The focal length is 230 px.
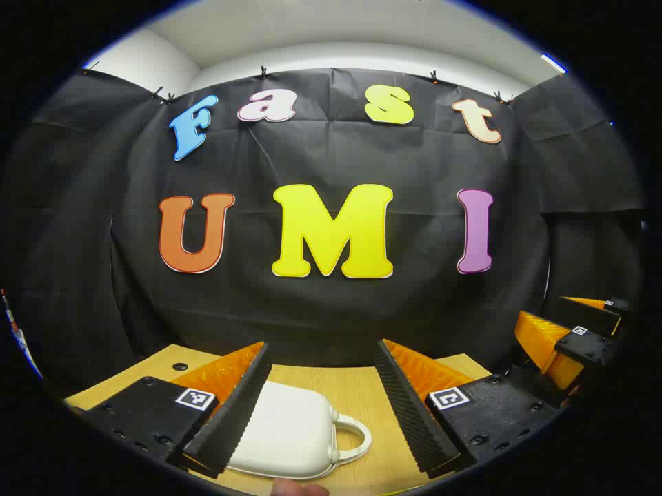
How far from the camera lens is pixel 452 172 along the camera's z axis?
0.576m

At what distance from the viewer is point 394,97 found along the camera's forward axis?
0.607m

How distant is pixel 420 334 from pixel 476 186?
55.3 cm

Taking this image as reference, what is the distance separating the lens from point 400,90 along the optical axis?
0.609 meters

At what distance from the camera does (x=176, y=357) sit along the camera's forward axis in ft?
1.547

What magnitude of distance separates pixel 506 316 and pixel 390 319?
0.428m

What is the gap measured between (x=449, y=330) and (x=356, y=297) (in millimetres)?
326

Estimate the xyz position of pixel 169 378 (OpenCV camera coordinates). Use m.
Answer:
(-0.432, 0.395, 0.355)

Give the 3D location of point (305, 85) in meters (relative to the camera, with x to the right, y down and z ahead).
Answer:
(-0.096, -0.696, 0.601)

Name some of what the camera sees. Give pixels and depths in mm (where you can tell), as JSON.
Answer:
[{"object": "wooden bench", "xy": [337, 393], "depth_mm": 416}, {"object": "white suitcase", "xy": [285, 430]}]

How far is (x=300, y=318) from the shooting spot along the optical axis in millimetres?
545

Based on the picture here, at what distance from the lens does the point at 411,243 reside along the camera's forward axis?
0.555 metres

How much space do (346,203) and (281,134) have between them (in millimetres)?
331

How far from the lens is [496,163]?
56.6 cm

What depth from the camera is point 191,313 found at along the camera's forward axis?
0.546 meters
